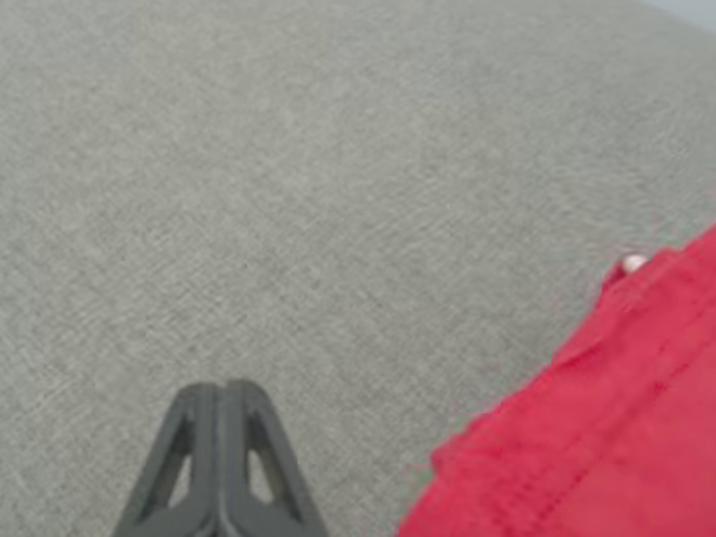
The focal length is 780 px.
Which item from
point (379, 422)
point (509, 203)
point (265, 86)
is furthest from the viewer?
point (265, 86)

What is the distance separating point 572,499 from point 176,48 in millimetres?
237

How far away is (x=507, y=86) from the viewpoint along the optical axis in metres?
0.299

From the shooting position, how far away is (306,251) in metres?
0.237

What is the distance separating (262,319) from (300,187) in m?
0.054

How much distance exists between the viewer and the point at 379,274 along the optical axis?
232 mm

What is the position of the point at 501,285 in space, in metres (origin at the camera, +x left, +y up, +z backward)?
(-0.040, -0.006, -0.232)

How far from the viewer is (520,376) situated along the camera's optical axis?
212mm

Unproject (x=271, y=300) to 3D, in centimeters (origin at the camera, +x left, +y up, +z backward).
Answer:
(2.6, -0.9, -22.4)

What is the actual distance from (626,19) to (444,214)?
0.152 m

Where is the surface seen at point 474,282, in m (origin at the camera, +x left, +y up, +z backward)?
(-0.033, -0.005, -0.232)

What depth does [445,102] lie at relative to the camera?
0.949ft

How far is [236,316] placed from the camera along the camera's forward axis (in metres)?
0.220

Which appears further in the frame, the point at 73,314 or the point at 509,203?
the point at 509,203

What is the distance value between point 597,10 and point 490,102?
0.295ft

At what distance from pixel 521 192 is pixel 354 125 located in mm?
61

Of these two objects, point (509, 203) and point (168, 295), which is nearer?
point (168, 295)

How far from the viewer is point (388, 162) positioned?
26.5cm

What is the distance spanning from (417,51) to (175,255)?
133 millimetres

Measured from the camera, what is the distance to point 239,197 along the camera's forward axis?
25.0 cm

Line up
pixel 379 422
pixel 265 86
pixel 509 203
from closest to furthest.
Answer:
1. pixel 379 422
2. pixel 509 203
3. pixel 265 86

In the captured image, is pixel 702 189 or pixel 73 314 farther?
pixel 702 189

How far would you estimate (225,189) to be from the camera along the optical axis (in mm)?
253
